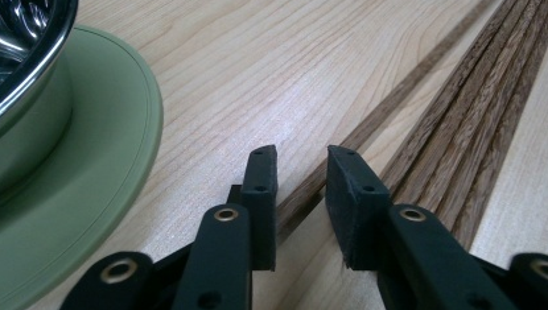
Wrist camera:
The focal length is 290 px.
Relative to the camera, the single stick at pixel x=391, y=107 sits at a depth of 13.4 centimeters.
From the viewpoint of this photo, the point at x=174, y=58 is 15.0 centimeters away.
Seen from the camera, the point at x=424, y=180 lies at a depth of 11.3 centimeters.
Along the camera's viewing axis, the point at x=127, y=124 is 12.3 centimeters out.
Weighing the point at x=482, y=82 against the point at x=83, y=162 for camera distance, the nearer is the point at x=83, y=162.
